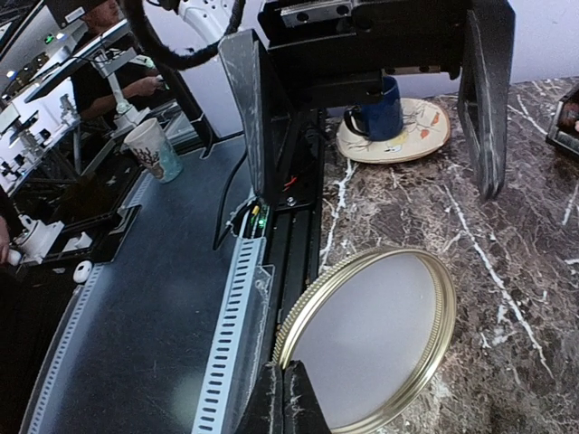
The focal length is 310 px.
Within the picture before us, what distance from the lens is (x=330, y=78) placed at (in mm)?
158

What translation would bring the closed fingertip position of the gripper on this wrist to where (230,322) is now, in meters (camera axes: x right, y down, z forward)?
(-0.063, 0.078, 0.274)

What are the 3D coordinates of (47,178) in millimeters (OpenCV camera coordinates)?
(-2512, -420, 2671)

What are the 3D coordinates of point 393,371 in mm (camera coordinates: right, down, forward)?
(51, 70, 123)

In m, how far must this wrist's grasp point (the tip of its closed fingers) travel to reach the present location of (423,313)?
0.069

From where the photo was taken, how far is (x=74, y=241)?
0.677m

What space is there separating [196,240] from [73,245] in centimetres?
41.4

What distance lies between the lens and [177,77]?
25.07 inches

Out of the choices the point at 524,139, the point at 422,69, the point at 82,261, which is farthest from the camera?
the point at 82,261

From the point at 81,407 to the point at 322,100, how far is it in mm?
515

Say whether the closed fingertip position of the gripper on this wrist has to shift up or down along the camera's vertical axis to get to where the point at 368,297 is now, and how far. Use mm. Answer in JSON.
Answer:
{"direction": "up", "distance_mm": 23}

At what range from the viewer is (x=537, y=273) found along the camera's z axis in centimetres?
25.0

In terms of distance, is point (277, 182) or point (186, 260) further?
point (186, 260)

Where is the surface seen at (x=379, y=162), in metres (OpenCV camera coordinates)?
(0.147, -0.082, 0.441)

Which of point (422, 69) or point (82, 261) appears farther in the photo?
point (82, 261)

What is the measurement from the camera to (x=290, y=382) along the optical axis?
0.257ft

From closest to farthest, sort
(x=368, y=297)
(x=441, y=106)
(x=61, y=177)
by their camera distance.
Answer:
(x=368, y=297) < (x=441, y=106) < (x=61, y=177)

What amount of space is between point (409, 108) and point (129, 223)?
62.5 cm

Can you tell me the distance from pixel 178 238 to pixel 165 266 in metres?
0.061

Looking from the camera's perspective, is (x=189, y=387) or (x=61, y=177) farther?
(x=61, y=177)

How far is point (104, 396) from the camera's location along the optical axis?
0.346 metres

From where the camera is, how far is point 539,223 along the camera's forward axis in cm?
28.3

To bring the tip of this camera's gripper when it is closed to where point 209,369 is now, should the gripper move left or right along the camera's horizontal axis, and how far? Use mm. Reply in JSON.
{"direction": "left", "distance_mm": 85}

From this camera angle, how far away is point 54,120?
9.238 feet

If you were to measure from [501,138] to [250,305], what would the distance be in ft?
1.113

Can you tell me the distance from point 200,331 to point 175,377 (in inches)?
2.76

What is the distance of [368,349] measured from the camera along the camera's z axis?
11.5 centimetres
